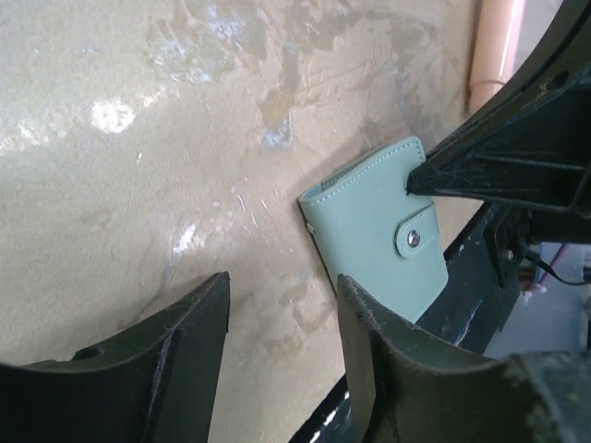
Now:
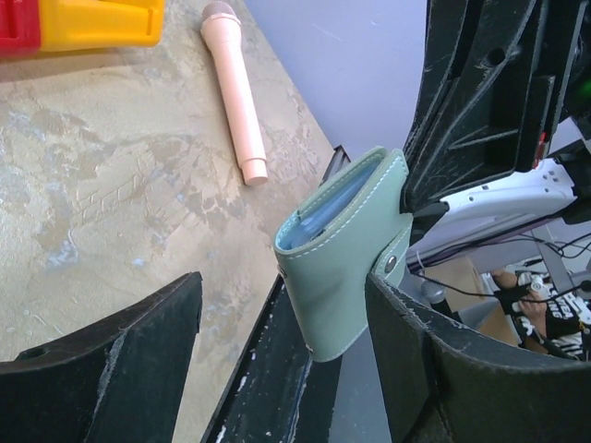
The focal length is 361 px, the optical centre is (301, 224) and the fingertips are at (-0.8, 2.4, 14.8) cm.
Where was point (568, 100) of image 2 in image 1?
out of view
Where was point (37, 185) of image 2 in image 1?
[276, 42]
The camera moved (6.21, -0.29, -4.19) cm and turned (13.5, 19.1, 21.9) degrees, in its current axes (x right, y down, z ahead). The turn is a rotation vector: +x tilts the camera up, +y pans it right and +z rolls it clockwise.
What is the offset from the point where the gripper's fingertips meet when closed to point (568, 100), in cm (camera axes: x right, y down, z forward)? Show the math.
Same point in image 1: out of view, so can't triangulate
Depth ≈ 26.5 cm
Right of the camera ≈ 19.9 cm
Down from the camera ≈ -9.3 cm
From the fingertips = (right, down, depth) - fingertips = (19.9, -9.3, 26.5) - (-0.8, 2.4, 14.8) = (20.7, -11.7, 11.7) cm
Is that point where the fingertips would close? no
